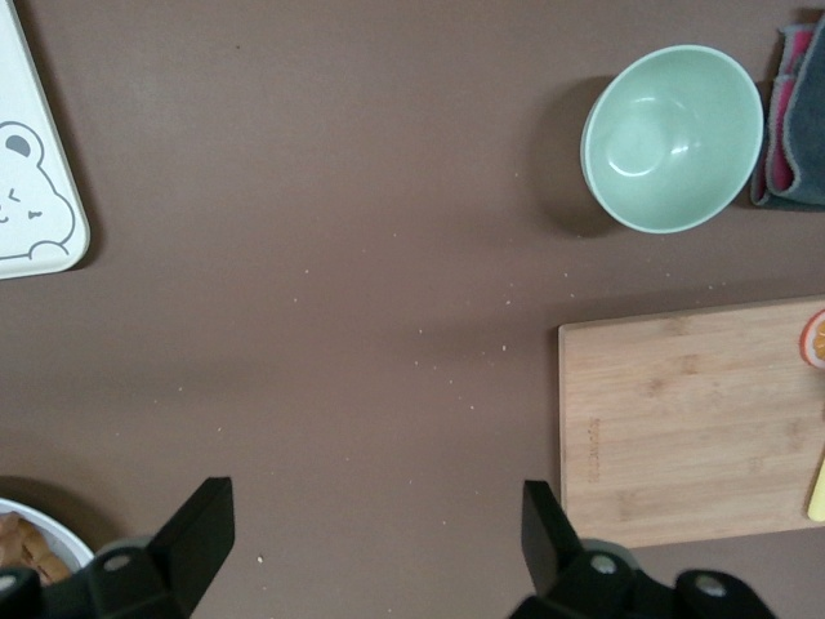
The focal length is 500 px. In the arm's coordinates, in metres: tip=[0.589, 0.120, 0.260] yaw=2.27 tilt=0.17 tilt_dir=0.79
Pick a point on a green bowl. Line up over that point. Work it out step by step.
Green bowl: pixel (672, 138)
Going straight down, the gripper lands at: (394, 296)
Offset right in the image: about 0.207 m
Offset up in the image: about 0.122 m
Image right, in the arm's axes = (cos(yaw), sin(yaw)) = (cos(2.27), sin(2.27)) = (-0.644, 0.765)
Image up, in the arm's axes = (-sin(yaw), cos(yaw)) = (-0.765, -0.644)
Move = offset right * image right + offset up * image up = 0.207 * (-0.644, 0.765) + 0.122 * (-0.765, -0.644) = (-0.227, 0.080) m
Goal = tip + move = (0.589, 0.120) + (-0.227, 0.080) = (0.362, 0.200) m
Length of the move = sqrt((-0.227)^2 + 0.080^2) = 0.241 m
Lined up before moving (within 0.02 m)? 0.241 >= 0.02, so no
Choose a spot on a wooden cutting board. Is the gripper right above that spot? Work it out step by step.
Wooden cutting board: pixel (691, 415)
Going straight down, the gripper lands at: (394, 296)
Offset right in the image: about 0.260 m
Offset up in the image: about -0.110 m
Image right, in the arm's axes = (cos(yaw), sin(yaw)) = (cos(2.27), sin(2.27)) = (-0.644, 0.765)
Image up, in the arm's axes = (-sin(yaw), cos(yaw)) = (-0.765, -0.644)
Move = offset right * image right + offset up * image up = 0.260 * (-0.644, 0.765) + (-0.110) * (-0.765, -0.644) = (-0.083, 0.270) m
Goal = tip + move = (0.589, 0.120) + (-0.083, 0.270) = (0.506, 0.390) m
Length of the move = sqrt((-0.083)^2 + 0.270^2) = 0.282 m
Lined up (within 0.02 m)? 0.282 >= 0.02, so no
